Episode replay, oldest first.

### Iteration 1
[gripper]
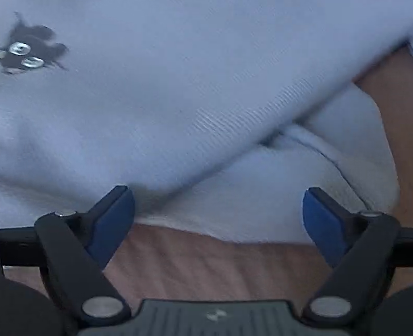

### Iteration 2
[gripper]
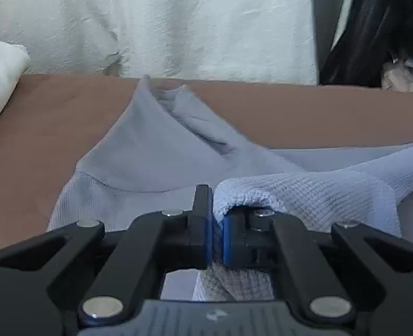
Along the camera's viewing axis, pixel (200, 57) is 33.5 in out.
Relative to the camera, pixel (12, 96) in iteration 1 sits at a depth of 6.2 in.
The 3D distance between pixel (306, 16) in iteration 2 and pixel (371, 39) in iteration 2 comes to 10.4 in.
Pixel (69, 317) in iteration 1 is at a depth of 2.7 in.
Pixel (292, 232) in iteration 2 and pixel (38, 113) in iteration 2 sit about 19.8 in from each other.
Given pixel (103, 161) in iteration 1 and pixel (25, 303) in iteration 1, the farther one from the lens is pixel (103, 161) in iteration 1.
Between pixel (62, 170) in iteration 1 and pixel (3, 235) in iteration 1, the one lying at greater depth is pixel (62, 170) in iteration 1.
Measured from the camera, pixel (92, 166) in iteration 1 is 6.1 in away.
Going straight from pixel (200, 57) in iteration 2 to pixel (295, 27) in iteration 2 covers 9.8 in.
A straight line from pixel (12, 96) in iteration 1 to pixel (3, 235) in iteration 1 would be 3.5 in long.
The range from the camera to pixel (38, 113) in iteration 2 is 20.4 in.
